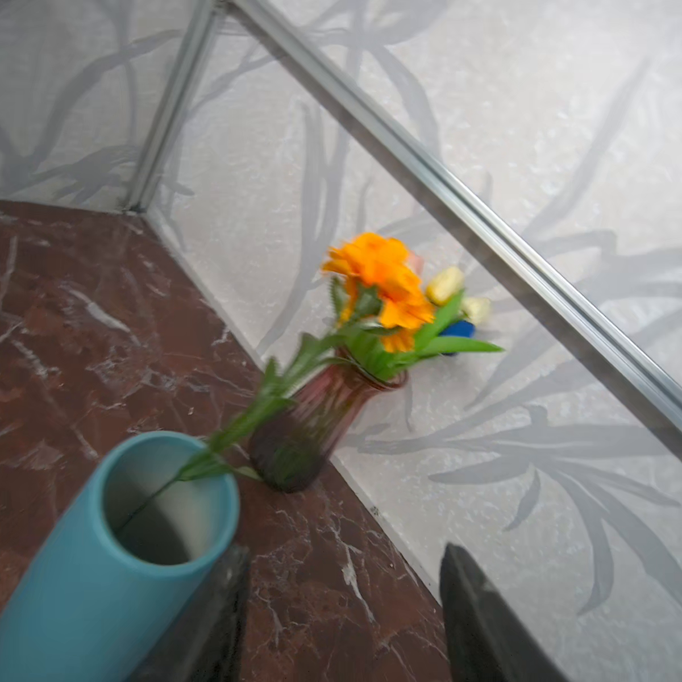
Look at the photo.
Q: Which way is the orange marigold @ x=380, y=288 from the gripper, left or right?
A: I'd say right.
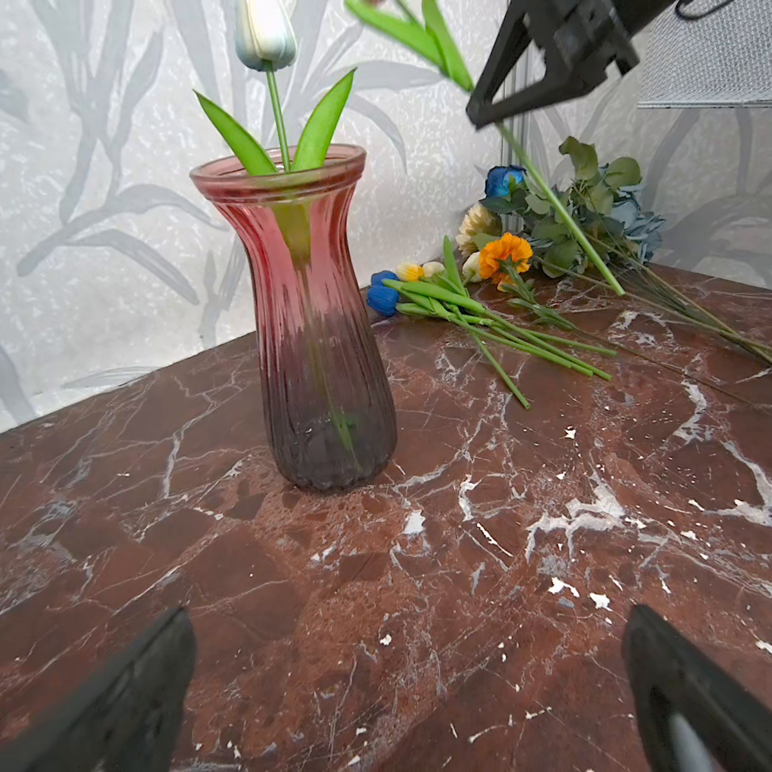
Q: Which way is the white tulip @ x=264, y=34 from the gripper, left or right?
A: I'd say left.
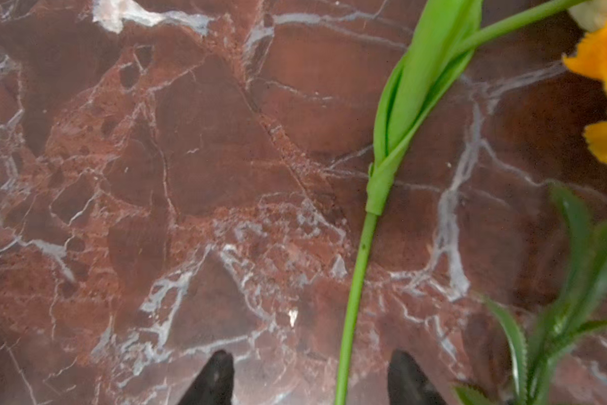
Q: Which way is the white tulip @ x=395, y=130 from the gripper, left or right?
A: I'd say right.
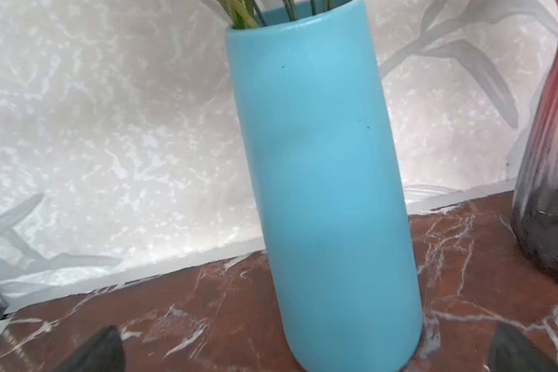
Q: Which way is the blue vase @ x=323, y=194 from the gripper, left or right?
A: I'd say right.
